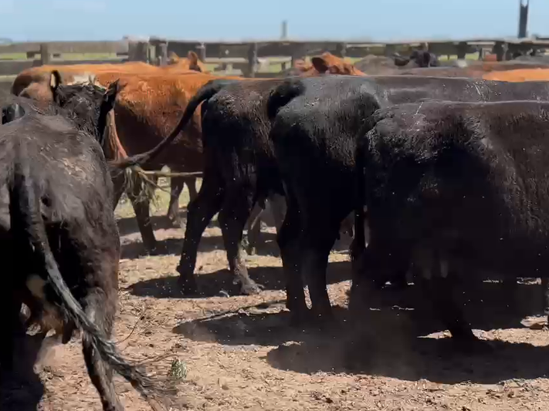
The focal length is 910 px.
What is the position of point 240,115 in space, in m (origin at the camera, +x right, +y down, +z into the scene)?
(-0.26, -0.70, 7.11)

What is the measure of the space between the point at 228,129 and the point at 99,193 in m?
3.10

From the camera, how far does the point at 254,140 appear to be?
707 centimetres

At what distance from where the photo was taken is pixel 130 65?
12.4m

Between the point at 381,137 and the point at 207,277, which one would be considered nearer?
the point at 381,137

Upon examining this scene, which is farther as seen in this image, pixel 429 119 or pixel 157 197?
pixel 157 197

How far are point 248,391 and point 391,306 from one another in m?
2.16

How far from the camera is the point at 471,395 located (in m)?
4.91

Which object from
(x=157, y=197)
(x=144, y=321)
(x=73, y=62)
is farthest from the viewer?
(x=73, y=62)

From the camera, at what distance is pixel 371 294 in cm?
588

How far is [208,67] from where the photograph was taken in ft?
69.9

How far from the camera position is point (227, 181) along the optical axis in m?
7.22

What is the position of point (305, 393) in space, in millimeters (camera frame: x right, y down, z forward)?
(167, 1016, 4936)

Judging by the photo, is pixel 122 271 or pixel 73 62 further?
pixel 73 62

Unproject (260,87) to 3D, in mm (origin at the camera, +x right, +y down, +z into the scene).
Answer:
(-110, -938, 7260)

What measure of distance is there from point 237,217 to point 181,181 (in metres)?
2.86

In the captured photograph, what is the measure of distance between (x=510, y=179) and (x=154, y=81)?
15.1 feet

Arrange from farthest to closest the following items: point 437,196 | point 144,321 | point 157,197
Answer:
point 157,197
point 144,321
point 437,196

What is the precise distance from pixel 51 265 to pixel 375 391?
2111 millimetres

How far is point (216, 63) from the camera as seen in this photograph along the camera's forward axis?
19.3m

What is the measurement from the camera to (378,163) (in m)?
5.46

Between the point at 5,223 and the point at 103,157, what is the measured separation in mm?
1062

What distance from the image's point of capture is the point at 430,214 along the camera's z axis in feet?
17.5
